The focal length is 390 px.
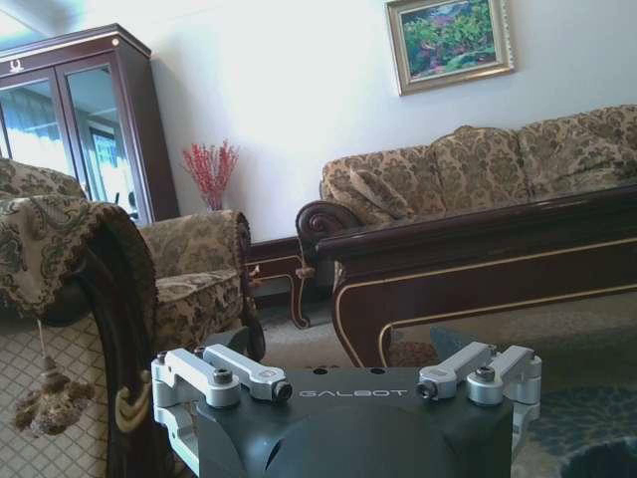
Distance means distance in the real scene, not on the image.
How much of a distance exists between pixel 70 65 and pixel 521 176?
9.795 feet

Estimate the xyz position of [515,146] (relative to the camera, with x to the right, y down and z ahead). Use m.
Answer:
(1.227, -0.617, 2.457)

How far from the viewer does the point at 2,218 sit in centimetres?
55.2

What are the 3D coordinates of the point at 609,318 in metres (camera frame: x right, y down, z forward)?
(1.085, 0.276, 1.459)

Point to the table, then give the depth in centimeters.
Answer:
(478, 270), 78.6 centimeters

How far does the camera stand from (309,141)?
2846 millimetres

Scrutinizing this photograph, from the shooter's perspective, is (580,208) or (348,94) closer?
(580,208)

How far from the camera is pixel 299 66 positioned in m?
2.819

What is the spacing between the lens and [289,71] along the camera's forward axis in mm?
2829

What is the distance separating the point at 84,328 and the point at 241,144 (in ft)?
7.848

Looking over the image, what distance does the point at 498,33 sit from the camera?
2657mm

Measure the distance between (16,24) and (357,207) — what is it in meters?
2.687

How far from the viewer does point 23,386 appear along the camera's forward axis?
65.7 centimetres

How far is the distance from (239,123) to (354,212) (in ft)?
4.439

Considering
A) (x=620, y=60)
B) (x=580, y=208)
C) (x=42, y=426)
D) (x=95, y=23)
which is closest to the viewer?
(x=42, y=426)

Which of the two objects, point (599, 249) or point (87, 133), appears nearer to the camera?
point (599, 249)

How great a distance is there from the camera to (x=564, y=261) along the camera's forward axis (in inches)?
30.33

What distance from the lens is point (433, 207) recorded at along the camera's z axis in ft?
7.780
